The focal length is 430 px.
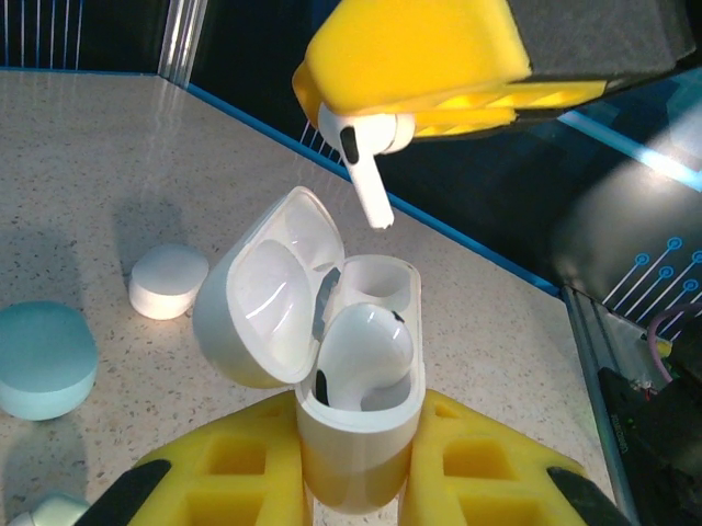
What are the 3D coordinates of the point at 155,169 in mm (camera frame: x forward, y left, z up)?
(422, 195, 93)

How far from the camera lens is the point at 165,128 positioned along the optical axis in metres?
0.516

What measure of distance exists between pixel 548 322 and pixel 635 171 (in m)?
0.250

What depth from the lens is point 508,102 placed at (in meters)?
0.095

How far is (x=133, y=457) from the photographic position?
0.195 metres

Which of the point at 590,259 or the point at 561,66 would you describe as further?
the point at 590,259

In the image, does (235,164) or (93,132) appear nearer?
(93,132)

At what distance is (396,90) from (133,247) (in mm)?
292

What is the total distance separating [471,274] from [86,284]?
1.357 ft

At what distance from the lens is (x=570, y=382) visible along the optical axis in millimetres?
414

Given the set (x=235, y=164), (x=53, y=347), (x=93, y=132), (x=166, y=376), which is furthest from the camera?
(x=235, y=164)

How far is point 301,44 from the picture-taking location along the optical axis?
25.86 inches

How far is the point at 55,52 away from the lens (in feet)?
1.796

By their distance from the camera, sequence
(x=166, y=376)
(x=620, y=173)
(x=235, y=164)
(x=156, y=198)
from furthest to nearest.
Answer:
(x=620, y=173) > (x=235, y=164) > (x=156, y=198) > (x=166, y=376)

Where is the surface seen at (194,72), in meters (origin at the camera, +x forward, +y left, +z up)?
(0.734, 0.271, 0.329)

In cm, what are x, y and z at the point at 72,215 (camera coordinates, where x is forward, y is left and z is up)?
(31.6, 20.7, 3.5)

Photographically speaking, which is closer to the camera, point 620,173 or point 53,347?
point 53,347

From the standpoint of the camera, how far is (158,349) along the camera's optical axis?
25.0 centimetres

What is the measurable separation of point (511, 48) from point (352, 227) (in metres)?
0.432

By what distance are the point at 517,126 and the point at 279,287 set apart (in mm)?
98

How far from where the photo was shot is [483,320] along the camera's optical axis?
445 mm

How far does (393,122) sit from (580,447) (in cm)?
34.9

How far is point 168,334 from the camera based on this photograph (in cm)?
26.2
